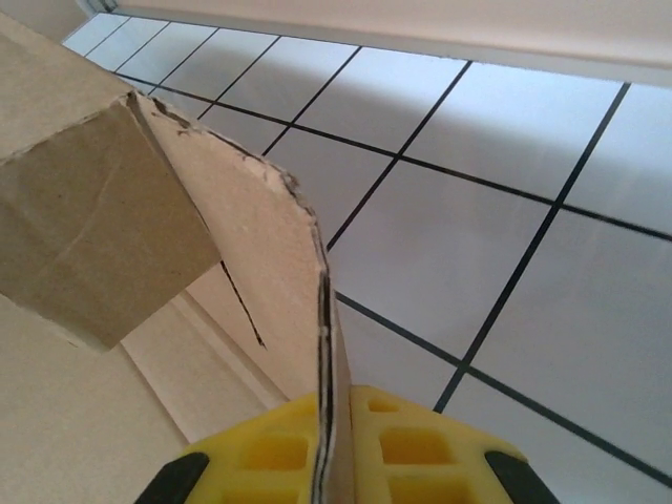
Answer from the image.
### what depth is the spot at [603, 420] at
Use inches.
6.3 inches

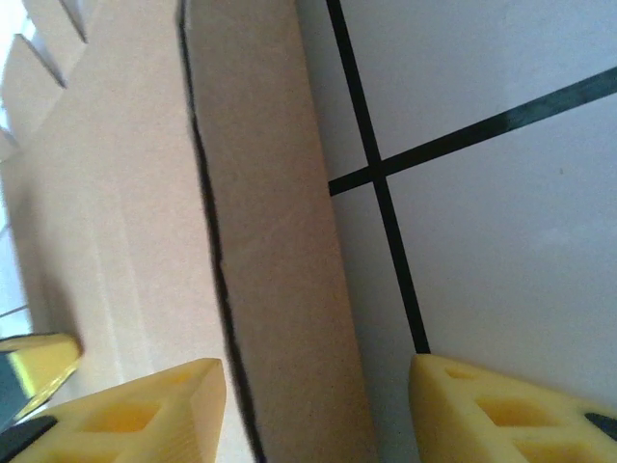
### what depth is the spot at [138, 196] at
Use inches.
7.3 inches

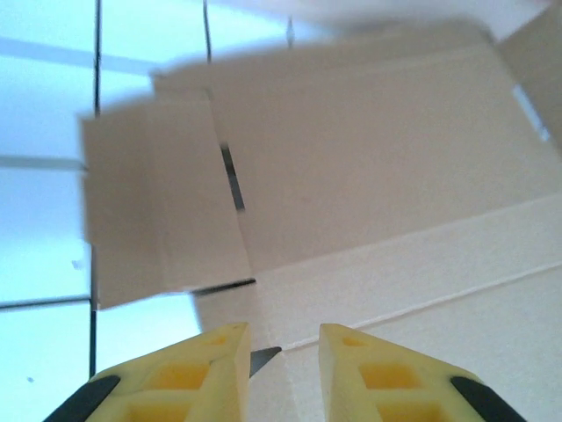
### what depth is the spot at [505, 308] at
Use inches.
10.4 inches

